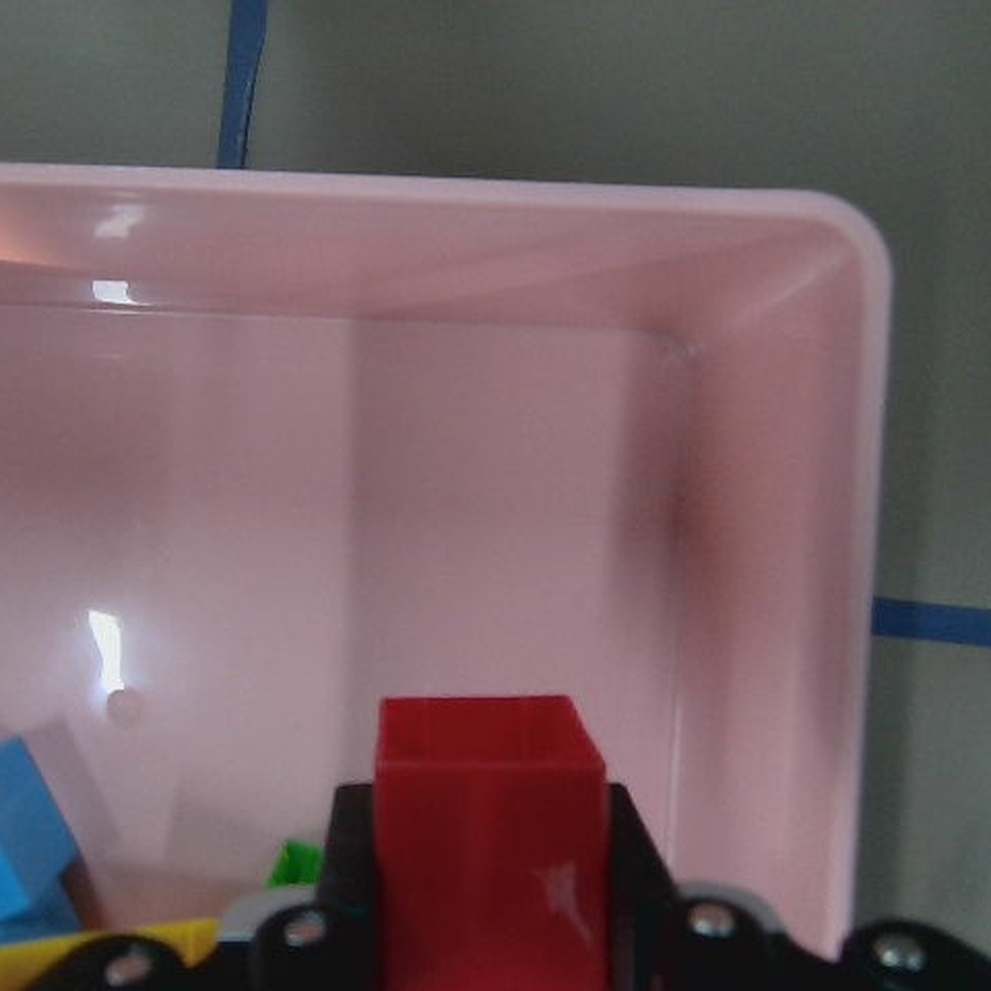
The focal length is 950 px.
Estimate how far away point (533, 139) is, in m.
0.257
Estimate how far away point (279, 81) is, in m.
0.261
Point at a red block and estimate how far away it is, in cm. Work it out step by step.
Location: (490, 789)
Edge pixels: (374, 843), (608, 843)
Size in the image = 608 − 374 = 234 px
True size ≈ 3.2 cm
Depth = focal length × true size / size in the image = 950 × 3.2 / 234 = 13.0 cm
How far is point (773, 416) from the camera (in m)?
0.210
